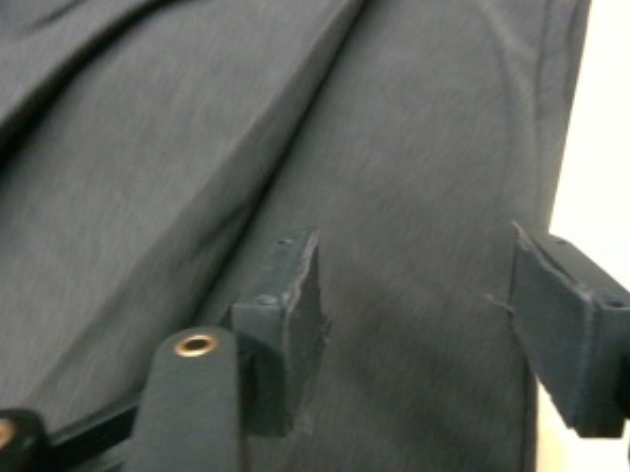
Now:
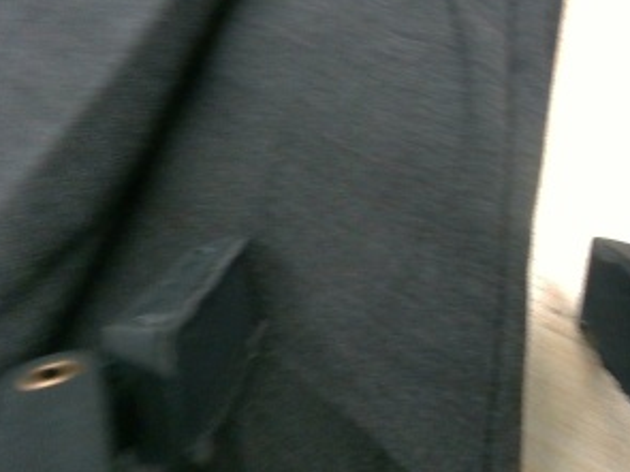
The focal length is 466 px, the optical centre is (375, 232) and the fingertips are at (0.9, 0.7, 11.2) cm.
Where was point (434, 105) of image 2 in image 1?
[482, 130]
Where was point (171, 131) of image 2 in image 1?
[294, 149]
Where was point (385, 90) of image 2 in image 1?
[446, 118]
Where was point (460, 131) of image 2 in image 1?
[502, 151]
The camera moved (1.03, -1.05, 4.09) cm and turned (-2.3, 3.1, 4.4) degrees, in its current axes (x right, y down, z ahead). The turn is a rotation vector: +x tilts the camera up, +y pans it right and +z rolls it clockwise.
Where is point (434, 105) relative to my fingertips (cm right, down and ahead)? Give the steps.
Same point in image 1: (482, 130)
Lens distortion: small
Corrected for the turn = (482, 130) rotated by (2.3, -3.1, -4.4) degrees = (448, 104)
Disparity in x = 448 - 434 = 14 px
Pixels from centre = 448 - 375 = 73 px
Depth = (focal length * move right - pixels from centre * move ahead) / disparity = (466 * 1.03 - 73 * 4.09) / 14 = (479.98 - 298.57) / 14 = 181.41 / 14 = 13.0 cm
Right of the camera = (x - centre x) * depth / focal length = (434 - 375) * 13.0 / 466 = 1.6 cm
Down from the camera = (y - centre y) * depth / focal length = (105 - 232) * 13.0 / 466 = -3.5 cm
Offset = (right, down, depth) - fingertips = (1.6, -3.5, 13.0) - (0.9, 0.7, 11.2) = (0.7, -4.2, 1.8) cm
Between the fingers? no
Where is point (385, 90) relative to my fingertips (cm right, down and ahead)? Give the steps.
Same point in image 1: (446, 118)
Lens distortion: small
Corrected for the turn = (446, 118) rotated by (2.3, -3.1, -4.4) degrees = (411, 95)
Disparity in x = 411 - 385 = 26 px
Pixels from centre = 411 - 375 = 36 px
Depth = (focal length * move right - pixels from centre * move ahead) / disparity = (466 * 1.03 - 36 * 4.09) / 26 = (479.98 - 147.24) / 26 = 332.74 / 26 = 12.8 cm
Right of the camera = (x - centre x) * depth / focal length = (385 - 375) * 12.8 / 466 = 0.3 cm
Down from the camera = (y - centre y) * depth / focal length = (90 - 232) * 12.8 / 466 = -3.9 cm
Offset = (right, down, depth) - fingertips = (0.3, -3.9, 12.8) - (0.9, 0.7, 11.2) = (-0.6, -4.6, 1.6) cm
Between the fingers? no
